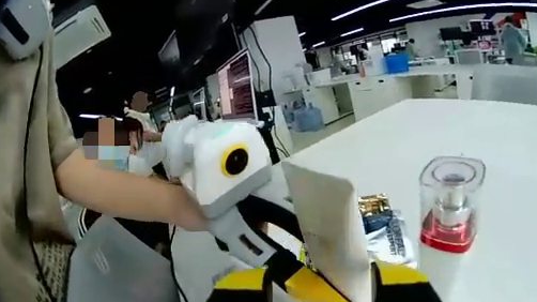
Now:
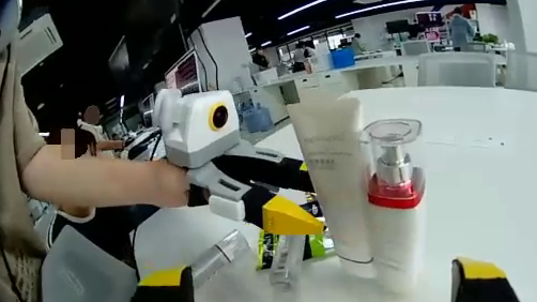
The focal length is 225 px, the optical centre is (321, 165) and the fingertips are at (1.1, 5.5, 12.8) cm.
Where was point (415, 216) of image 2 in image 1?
[465, 261]
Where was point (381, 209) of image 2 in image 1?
[433, 250]
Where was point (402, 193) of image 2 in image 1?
[455, 237]
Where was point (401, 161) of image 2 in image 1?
[460, 205]
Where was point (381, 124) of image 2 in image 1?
[443, 162]
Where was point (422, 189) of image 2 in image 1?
[474, 233]
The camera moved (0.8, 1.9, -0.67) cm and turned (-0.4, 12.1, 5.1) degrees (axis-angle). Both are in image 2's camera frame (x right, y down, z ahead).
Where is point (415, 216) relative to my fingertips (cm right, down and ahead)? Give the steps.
Match in image 1: (465, 261)
Lens distortion: too large to triangulate
Depth ~ 13.9 cm
Right of the camera ~ 6.3 cm
Down from the camera ~ 3.5 cm
Offset = (right, down, depth) - fingertips = (6.3, 3.5, 13.9) - (1.1, 5.5, 12.8) = (5.2, -2.0, 1.1) cm
Would the fingertips close on that exact spot? no
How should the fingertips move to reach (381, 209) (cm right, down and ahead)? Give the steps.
Match in image 1: (433, 250)
Lens distortion: too large to triangulate
Depth ~ 14.5 cm
Right of the camera = (x - centre x) * depth / focal length = (381 - 321) * 14.5 / 225 = 3.9 cm
Down from the camera = (y - centre y) * depth / focal length = (209 - 165) * 14.5 / 225 = 2.8 cm
Offset = (right, down, depth) - fingertips = (3.9, 2.8, 14.5) - (1.1, 5.5, 12.8) = (2.8, -2.7, 1.7) cm
Would the fingertips close on that exact spot? no
